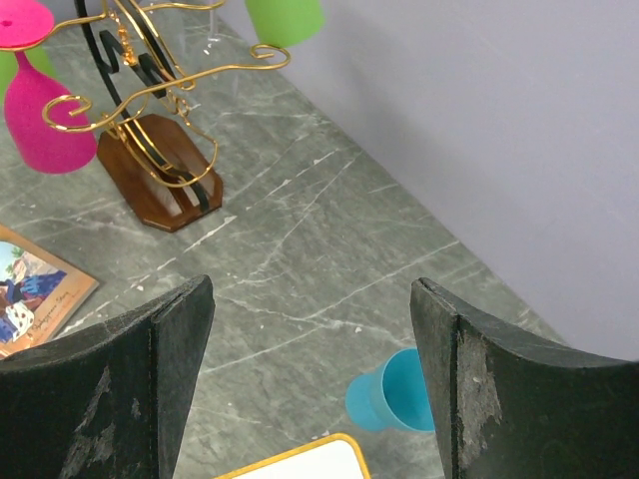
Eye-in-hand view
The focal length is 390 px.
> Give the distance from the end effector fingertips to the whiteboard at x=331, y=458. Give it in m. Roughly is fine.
That's about 0.31 m.
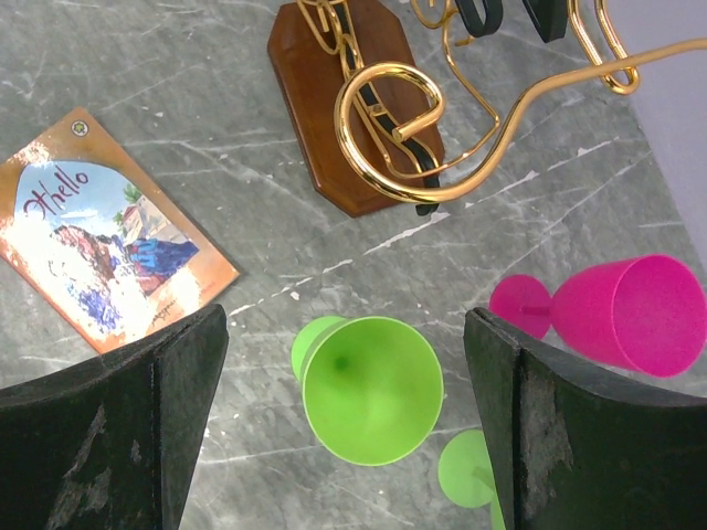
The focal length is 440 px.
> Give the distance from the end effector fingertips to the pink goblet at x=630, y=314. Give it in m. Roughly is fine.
That's about 0.30 m.
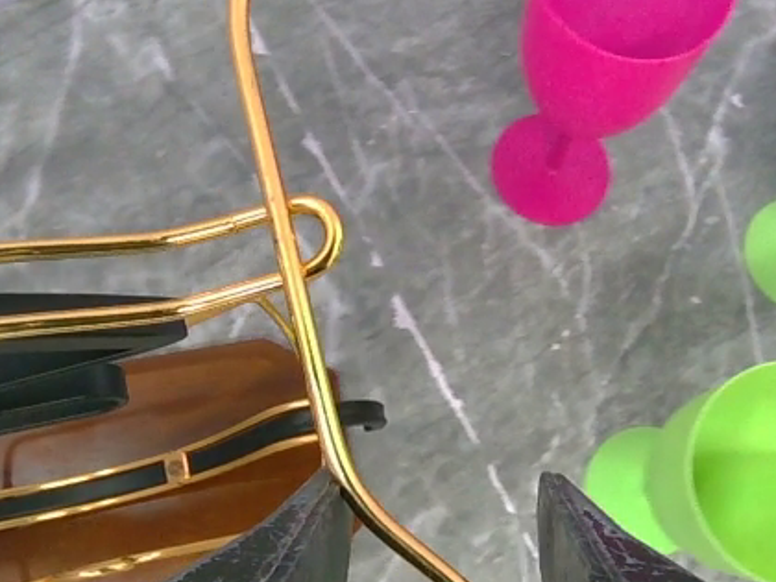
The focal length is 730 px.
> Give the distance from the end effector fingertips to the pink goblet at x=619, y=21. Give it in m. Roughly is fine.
That's about 0.29 m.
